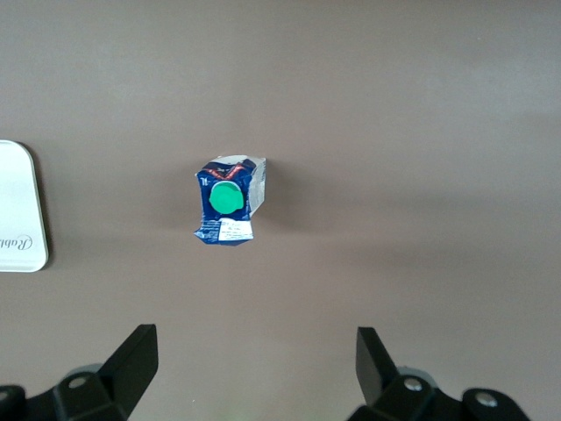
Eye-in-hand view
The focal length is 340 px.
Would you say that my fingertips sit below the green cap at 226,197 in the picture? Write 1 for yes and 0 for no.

1

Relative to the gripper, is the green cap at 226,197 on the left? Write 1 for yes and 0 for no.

1

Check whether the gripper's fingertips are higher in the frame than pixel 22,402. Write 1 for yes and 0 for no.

1

